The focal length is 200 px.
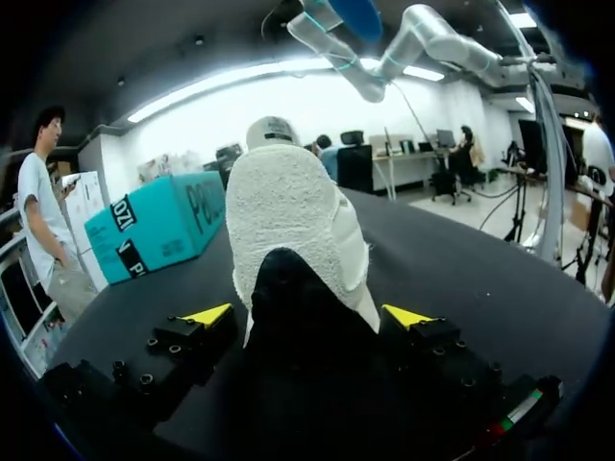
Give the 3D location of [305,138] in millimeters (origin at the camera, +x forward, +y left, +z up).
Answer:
(2975, 45, 1546)

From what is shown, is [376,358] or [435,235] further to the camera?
[435,235]

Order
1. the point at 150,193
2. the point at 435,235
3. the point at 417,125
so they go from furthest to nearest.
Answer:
the point at 417,125 → the point at 150,193 → the point at 435,235

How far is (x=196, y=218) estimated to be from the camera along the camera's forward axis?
0.363 meters

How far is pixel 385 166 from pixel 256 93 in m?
2.467

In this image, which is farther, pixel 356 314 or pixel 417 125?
pixel 417 125

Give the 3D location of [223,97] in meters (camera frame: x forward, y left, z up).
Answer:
(2.472, 1.344, 2.202)

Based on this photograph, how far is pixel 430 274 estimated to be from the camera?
157 mm

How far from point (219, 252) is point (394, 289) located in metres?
0.289

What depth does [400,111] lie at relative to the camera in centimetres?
309.5

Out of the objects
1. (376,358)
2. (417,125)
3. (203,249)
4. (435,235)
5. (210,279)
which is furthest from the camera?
(417,125)

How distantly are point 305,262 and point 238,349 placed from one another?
0.297 feet

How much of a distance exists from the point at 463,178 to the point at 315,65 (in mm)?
2981

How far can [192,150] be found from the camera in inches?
103.92

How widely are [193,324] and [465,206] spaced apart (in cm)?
317.9

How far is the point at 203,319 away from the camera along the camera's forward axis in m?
0.080

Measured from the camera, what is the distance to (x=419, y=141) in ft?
10.935

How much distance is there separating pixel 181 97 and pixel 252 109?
47.88 inches

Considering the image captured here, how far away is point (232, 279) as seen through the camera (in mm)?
232

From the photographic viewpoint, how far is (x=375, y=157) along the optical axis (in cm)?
285.3

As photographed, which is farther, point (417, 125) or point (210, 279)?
point (417, 125)

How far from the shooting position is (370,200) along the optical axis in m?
0.445

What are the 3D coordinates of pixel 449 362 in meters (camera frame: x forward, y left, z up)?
(0.046, -0.048, -0.043)
